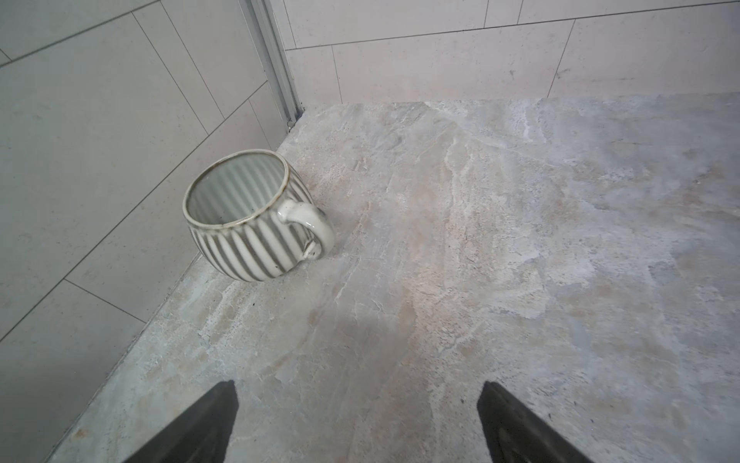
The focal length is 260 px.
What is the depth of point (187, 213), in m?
0.191
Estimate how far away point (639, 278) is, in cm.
18.6
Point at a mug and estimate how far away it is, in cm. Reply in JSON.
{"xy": [258, 225], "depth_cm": 18.4}
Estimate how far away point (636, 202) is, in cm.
22.4
